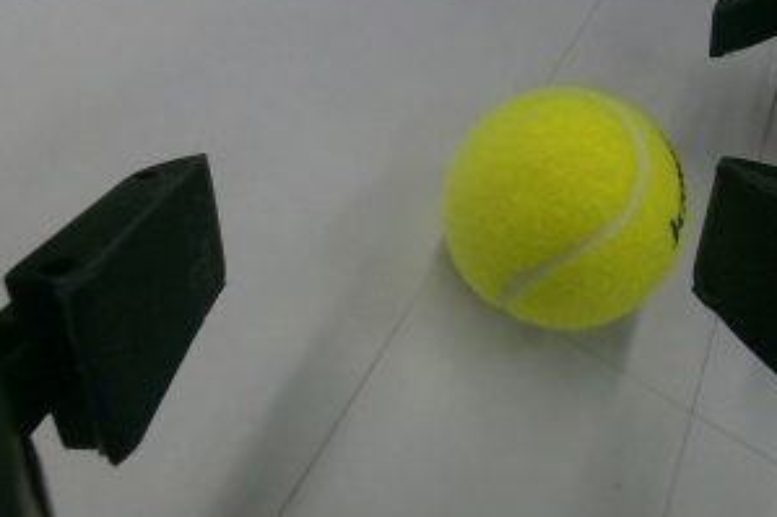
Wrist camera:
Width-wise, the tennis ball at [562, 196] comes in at 6 cm.
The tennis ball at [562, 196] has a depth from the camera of 13 cm.
